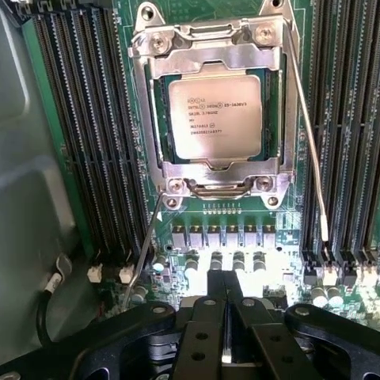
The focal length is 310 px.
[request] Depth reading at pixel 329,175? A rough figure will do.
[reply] From where the picture was taken, pixel 329,175 is about 16 centimeters away.
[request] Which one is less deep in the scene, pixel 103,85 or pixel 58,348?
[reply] Out of pixel 103,85 and pixel 58,348, closest to the camera is pixel 58,348.
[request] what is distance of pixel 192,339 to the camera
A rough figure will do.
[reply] From the viewpoint of this photo, pixel 192,339 is 8 centimeters away.
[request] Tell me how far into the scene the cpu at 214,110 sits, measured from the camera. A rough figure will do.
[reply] The cpu at 214,110 is at a depth of 15 centimeters.
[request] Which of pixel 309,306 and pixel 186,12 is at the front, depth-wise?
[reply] Looking at pixel 309,306 and pixel 186,12, what sits nearer the lens is pixel 309,306.
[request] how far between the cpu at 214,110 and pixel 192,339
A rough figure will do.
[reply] In the real scene, the cpu at 214,110 and pixel 192,339 are separated by 10 centimeters, point to point.
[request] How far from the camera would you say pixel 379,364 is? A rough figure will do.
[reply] The camera is separated from pixel 379,364 by 8 centimeters.
